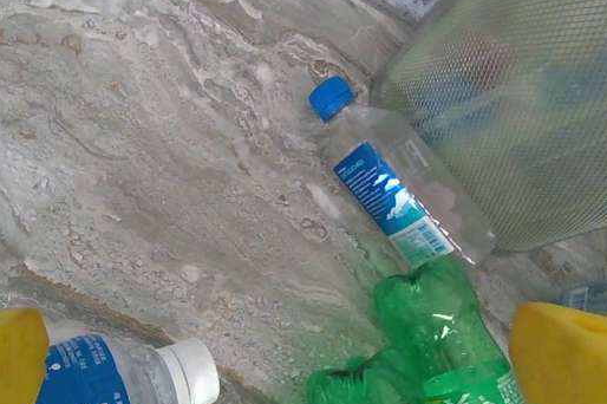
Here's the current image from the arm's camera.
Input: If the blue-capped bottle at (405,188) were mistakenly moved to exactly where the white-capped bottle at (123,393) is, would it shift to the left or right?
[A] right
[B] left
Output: [B] left
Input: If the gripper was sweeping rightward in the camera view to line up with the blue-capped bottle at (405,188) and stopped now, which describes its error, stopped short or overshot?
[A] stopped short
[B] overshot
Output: [A] stopped short
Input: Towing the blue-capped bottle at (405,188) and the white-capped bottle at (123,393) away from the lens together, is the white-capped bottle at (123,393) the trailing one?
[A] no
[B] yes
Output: [B] yes
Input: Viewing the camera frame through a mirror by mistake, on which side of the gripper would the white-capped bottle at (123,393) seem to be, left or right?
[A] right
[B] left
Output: [A] right
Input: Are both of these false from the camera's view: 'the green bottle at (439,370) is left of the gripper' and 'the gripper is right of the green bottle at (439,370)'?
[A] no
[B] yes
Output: [B] yes
